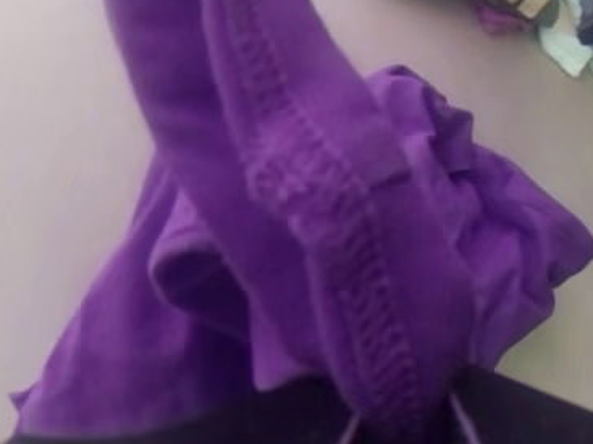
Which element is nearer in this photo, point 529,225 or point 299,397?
point 299,397

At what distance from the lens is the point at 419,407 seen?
78 millimetres

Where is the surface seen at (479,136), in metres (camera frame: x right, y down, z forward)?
(0.134, -0.064, 0.395)

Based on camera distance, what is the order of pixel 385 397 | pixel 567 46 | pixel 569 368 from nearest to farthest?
pixel 385 397
pixel 569 368
pixel 567 46

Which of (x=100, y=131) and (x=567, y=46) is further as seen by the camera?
(x=567, y=46)

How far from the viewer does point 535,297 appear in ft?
0.944

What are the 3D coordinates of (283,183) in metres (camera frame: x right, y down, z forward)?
(-0.002, -0.005, 0.079)

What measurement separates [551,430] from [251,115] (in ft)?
0.198

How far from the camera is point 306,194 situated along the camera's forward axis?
0.077 meters

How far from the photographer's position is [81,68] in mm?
301

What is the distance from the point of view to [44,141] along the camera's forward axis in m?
0.282

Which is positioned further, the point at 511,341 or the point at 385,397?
the point at 511,341

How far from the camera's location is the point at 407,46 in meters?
0.398

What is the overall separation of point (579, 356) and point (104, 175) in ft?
1.132

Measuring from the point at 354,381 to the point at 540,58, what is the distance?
46.7 centimetres

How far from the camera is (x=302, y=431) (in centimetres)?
6.6

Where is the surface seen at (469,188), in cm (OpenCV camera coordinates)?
(9.7, -1.9, 30.4)

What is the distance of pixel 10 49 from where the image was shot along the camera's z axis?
0.288 m

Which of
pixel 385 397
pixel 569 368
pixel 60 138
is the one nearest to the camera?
pixel 385 397

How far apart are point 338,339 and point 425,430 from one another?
20 mm

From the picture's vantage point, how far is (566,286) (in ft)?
1.254

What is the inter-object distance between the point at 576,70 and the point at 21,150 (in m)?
0.462

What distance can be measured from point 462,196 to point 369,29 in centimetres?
16.0
